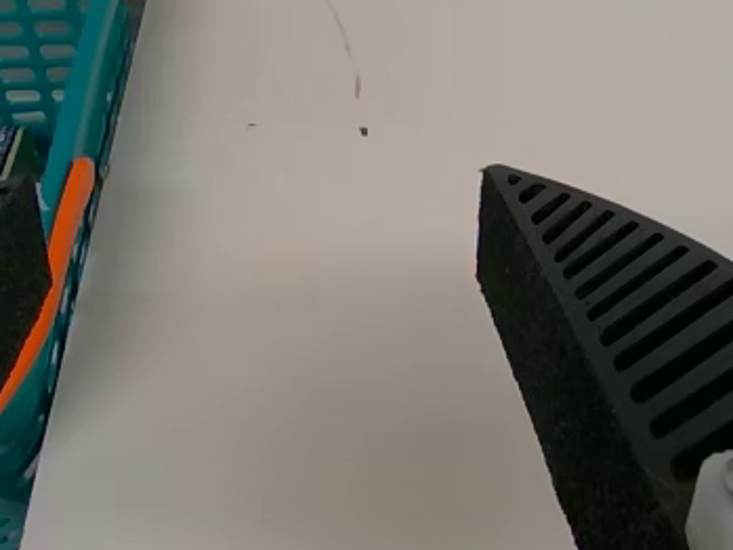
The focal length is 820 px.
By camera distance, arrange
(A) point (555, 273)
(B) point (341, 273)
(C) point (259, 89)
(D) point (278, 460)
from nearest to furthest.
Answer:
(A) point (555, 273)
(D) point (278, 460)
(B) point (341, 273)
(C) point (259, 89)

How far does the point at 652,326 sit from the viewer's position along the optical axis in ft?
0.31

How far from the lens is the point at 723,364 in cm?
9.0

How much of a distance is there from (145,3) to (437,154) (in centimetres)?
20.8

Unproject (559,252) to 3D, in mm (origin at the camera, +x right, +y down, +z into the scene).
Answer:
(26, -3, 111)

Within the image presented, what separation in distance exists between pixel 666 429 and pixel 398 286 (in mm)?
279

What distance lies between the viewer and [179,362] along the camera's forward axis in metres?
0.34

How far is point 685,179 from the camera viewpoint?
411mm

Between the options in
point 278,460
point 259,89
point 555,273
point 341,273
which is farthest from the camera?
point 259,89

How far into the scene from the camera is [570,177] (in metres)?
0.41

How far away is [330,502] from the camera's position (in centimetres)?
30.7

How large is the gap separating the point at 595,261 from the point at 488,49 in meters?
0.38

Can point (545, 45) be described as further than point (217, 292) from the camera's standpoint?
Yes

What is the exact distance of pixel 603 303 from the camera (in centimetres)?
10.1

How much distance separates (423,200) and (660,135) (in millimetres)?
135

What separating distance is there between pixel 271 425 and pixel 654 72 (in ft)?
0.96

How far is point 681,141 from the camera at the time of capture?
0.43 meters

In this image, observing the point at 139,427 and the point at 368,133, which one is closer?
the point at 139,427

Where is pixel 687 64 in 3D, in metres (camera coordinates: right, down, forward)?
(0.182, -0.120, 0.464)

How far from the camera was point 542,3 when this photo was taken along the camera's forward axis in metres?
0.49

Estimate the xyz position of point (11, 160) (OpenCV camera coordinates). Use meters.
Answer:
(-0.233, -0.075, 0.519)

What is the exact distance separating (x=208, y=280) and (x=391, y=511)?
4.99 inches

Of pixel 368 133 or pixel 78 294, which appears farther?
pixel 368 133
